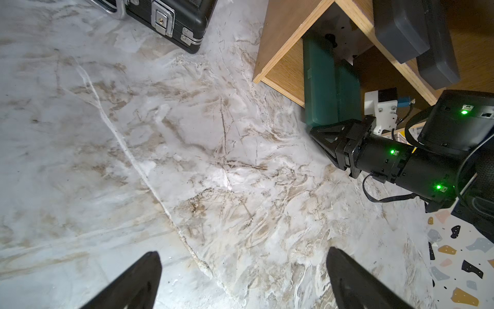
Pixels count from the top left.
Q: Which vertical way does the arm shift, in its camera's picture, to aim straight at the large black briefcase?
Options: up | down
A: up
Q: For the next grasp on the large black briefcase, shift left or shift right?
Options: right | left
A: left
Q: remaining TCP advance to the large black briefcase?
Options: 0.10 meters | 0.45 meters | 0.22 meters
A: 0.22 meters
